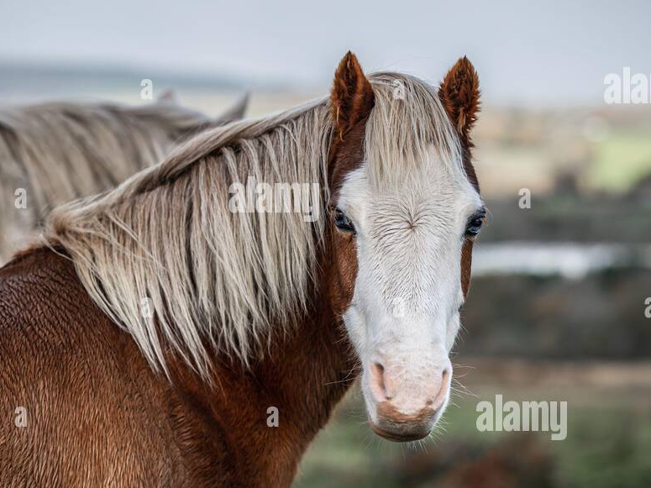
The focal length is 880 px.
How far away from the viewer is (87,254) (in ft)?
11.8

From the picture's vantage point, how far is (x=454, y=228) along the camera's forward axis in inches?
128

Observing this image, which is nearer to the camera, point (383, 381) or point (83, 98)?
point (383, 381)

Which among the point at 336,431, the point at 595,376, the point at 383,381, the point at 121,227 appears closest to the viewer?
the point at 383,381

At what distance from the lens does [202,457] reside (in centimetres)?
342

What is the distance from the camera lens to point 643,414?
66.7 feet

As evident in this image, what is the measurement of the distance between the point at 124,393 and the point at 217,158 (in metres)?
1.04

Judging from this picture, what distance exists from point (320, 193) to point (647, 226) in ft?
93.5

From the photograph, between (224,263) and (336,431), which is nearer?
(224,263)

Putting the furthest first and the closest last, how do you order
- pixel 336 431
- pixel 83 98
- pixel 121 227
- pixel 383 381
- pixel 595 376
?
pixel 595 376 → pixel 336 431 → pixel 83 98 → pixel 121 227 → pixel 383 381

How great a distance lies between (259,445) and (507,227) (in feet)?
88.0

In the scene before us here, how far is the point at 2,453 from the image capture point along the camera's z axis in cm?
303

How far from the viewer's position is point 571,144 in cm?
2966

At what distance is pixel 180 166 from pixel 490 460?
48.6 ft

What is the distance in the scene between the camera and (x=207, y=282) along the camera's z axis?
3.57 metres

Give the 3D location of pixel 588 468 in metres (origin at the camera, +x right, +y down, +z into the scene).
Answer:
(5.15, 4.41, 17.75)

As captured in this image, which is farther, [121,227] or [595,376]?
[595,376]

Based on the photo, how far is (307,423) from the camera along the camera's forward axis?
3754mm

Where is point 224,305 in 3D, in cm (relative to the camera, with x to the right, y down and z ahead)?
(-41, 25, 359)

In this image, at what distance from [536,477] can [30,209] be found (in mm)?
13489

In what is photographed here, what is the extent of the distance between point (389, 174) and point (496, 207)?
88.7 feet

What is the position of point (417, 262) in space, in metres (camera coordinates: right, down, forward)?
(0.32, 0.06, 3.14)

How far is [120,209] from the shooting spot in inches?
146
